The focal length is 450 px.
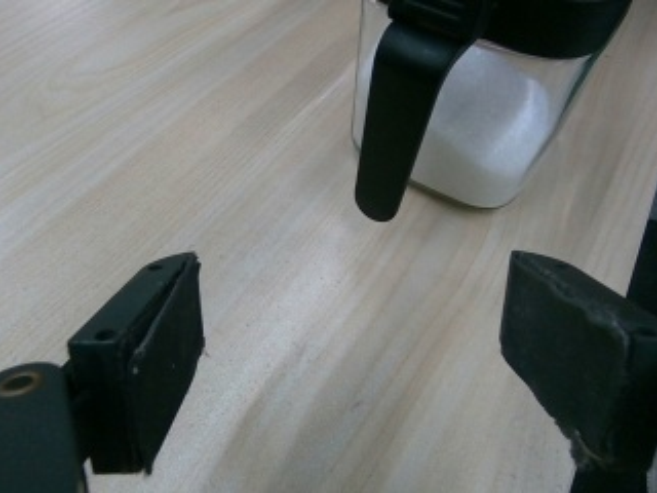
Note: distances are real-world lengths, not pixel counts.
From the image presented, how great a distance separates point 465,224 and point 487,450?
3.16 inches

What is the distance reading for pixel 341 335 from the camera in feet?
0.472

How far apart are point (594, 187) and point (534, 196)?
0.026 m

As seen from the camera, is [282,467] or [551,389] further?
[282,467]

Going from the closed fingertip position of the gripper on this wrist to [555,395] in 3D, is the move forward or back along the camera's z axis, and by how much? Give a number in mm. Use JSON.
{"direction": "back", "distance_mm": 31}

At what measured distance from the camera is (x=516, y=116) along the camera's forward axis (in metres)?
0.137

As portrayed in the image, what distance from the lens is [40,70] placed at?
218 millimetres

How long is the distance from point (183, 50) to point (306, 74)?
6.8 cm

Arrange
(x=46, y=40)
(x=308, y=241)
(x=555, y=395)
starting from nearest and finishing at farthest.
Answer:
1. (x=555, y=395)
2. (x=308, y=241)
3. (x=46, y=40)

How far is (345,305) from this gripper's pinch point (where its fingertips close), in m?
0.038

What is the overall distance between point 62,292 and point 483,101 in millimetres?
150

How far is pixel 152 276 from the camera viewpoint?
3.16 inches

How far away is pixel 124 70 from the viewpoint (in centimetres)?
22.0

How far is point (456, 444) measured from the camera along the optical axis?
0.126 metres

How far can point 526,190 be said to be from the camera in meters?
0.182

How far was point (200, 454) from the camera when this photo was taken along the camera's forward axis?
0.122 meters

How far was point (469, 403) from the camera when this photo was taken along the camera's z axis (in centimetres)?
13.2

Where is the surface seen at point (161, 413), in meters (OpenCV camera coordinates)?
(-0.028, 0.028, 0.072)

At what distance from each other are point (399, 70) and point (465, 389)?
3.65 inches

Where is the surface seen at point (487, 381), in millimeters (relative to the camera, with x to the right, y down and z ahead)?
(48, 41, 136)

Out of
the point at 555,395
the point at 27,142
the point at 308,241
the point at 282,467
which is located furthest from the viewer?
the point at 27,142

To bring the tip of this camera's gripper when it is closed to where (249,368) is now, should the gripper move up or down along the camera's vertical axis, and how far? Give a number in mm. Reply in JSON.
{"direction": "down", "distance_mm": 30}

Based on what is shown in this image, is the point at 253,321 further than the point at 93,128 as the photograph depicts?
No

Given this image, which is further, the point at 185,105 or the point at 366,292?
the point at 185,105

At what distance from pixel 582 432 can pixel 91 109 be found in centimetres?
22.0

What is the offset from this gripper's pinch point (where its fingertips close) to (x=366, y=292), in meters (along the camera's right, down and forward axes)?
(0.006, 0.008, 0.039)

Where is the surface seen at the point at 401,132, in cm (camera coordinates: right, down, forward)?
(1.9, -3.0, 11.8)
